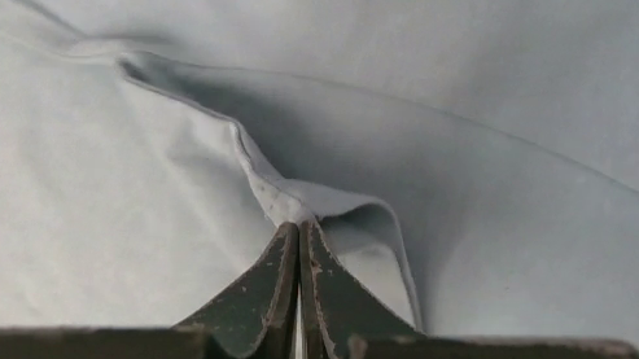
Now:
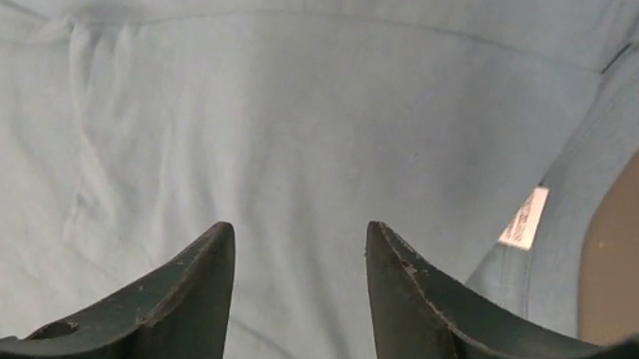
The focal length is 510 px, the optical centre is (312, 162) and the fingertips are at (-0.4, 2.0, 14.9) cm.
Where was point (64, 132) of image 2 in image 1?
[86, 164]
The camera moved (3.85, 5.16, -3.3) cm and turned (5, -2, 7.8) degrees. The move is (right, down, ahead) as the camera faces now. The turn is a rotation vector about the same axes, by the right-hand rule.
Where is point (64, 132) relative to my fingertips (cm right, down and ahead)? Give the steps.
Match in image 1: (86, 164)
Lens distortion: small
Corrected for the turn = (86, 164) rotated by (-5, 2, -7.8) degrees = (111, 237)
Parallax in y = 237 - 132 = 105 px
Pixels from centre = 237 - 162 = 75 px
Depth = (focal length × move down - pixels from centre × move ahead) / parallax = (510 × 5.16 - 75 × (-3.3)) / 105 = (2631.6 - (-247.5)) / 105 = 2879.1 / 105 = 27.4 cm
Right of the camera ≈ -13.5 cm
Down from the camera ≈ -1.6 cm
From the fingertips = (right, down, depth) - fingertips = (-13.5, -1.6, 27.4) - (-0.4, 2.0, 14.9) = (-13.1, -3.6, 12.5) cm
Between the fingers? no
